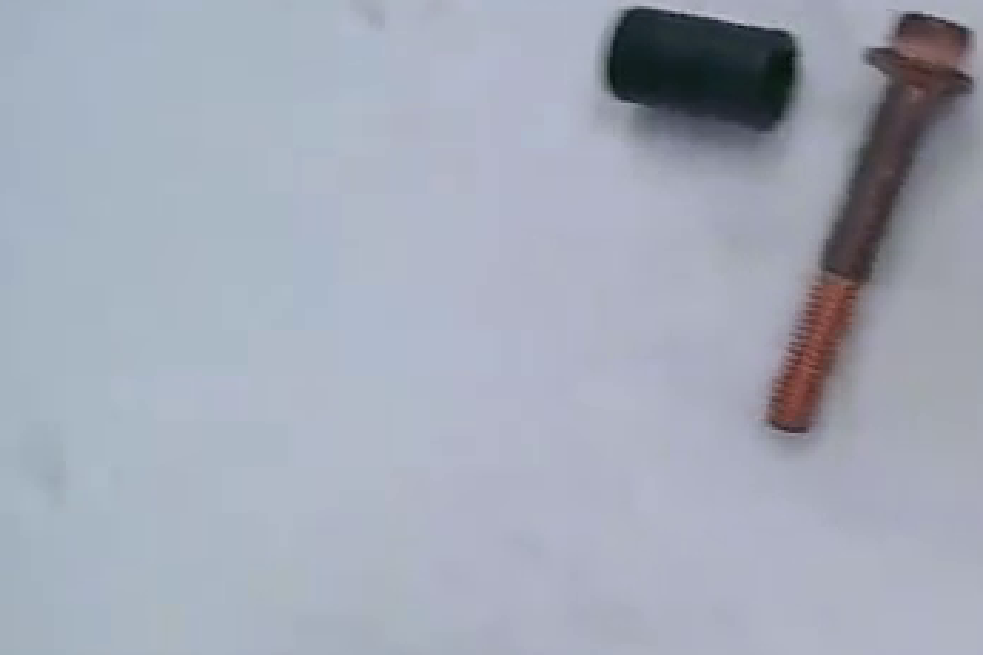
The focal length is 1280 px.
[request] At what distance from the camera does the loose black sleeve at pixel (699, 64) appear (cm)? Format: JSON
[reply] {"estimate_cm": 24.2}
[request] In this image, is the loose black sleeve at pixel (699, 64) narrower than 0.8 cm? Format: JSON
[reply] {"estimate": false}
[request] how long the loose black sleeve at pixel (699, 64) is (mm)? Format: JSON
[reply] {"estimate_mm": 37}
